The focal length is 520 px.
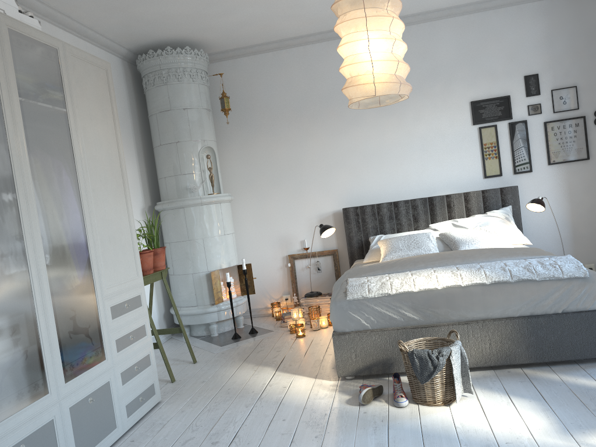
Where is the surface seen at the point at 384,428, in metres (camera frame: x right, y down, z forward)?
(0.43, 0.96, 2.55)

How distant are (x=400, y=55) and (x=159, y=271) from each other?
2499 mm

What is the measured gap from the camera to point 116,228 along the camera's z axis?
307 centimetres

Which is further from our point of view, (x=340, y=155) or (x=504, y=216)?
(x=340, y=155)

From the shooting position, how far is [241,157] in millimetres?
5495

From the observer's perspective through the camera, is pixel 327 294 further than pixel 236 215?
No

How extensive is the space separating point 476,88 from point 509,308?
279 cm

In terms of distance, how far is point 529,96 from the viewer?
4.96 metres

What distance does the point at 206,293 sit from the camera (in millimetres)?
4884

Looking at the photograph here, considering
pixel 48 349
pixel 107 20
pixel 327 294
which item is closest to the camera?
pixel 48 349

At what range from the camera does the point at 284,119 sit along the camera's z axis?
5.39 metres

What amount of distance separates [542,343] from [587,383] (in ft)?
1.11

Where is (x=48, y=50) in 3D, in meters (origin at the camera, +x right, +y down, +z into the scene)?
(-1.98, -1.44, 4.09)

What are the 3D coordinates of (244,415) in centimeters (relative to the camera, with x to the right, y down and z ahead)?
(-30, 104, 293)

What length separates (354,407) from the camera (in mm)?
2836

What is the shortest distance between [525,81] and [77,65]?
402cm

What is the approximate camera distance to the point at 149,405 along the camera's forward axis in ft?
10.4

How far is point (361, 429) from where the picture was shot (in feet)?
8.41

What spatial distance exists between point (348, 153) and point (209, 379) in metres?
2.72

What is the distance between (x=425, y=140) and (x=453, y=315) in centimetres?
254

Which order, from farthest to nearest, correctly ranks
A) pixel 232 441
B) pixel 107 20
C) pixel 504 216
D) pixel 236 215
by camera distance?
pixel 236 215, pixel 504 216, pixel 107 20, pixel 232 441

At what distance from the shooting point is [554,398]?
2612 millimetres
